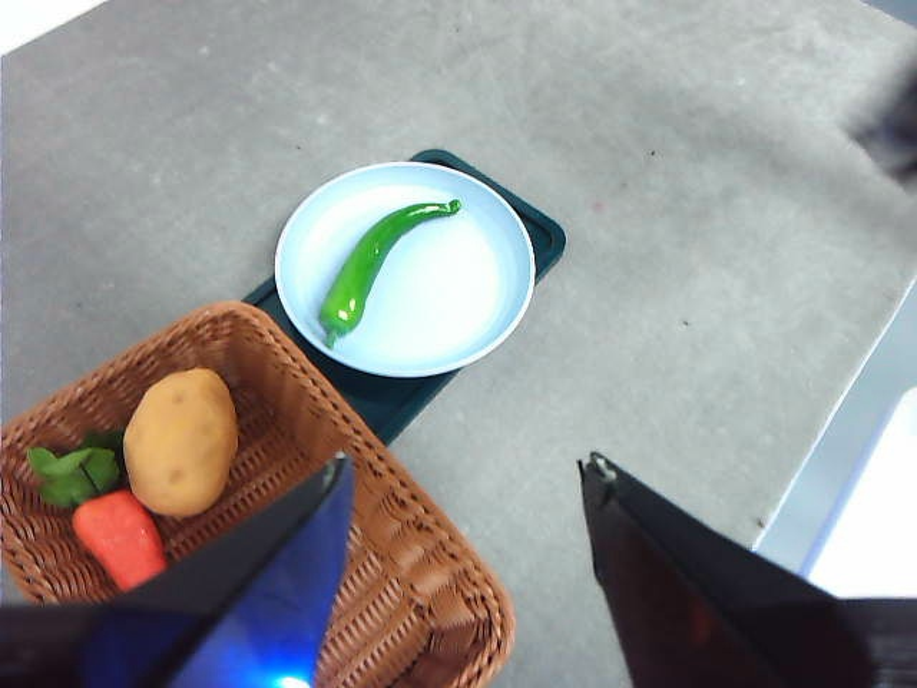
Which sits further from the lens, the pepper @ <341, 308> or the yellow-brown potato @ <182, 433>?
The pepper is the more distant one.
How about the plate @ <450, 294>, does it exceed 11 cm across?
yes
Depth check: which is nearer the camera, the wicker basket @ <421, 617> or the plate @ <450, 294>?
The nearer one is the wicker basket.
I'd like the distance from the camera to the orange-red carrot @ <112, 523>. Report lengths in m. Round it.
I'd estimate 0.37 m.
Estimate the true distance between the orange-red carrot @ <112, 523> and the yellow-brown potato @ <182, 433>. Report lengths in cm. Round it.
The distance is about 6 cm.
